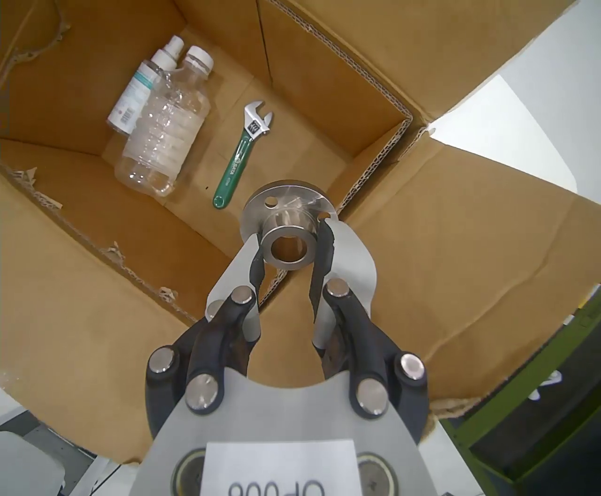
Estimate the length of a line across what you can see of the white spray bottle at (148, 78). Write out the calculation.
Actual size: about 13.7 cm
Endpoints: (114, 129), (178, 36)
Size in the image = sqrt((178 - 114)^2 + (129 - 36)^2) = 113 px
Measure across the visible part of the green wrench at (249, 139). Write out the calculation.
Actual size: about 14.9 cm
Endpoints: (226, 206), (263, 101)
Size in the image = sqrt((263 - 226)^2 + (206 - 101)^2) = 111 px
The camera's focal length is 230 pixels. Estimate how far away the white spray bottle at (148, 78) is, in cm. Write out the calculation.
Distance from the camera = focal length * actual size / size in the image = 230 * 13.7 / 113 = 27.9 cm
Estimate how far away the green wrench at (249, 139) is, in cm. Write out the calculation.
Distance from the camera = focal length * actual size / size in the image = 230 * 14.9 / 111 = 30.9 cm
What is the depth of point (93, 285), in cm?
16.8
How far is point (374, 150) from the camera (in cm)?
19.0
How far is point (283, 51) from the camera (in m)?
0.191
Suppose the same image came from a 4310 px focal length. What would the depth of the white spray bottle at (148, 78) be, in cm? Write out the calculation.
Distance from the camera = focal length * actual size / size in the image = 4310 * 13.7 / 113 = 522.5 cm
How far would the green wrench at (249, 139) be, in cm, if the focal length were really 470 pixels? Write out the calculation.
Distance from the camera = focal length * actual size / size in the image = 470 * 14.9 / 111 = 63.1 cm
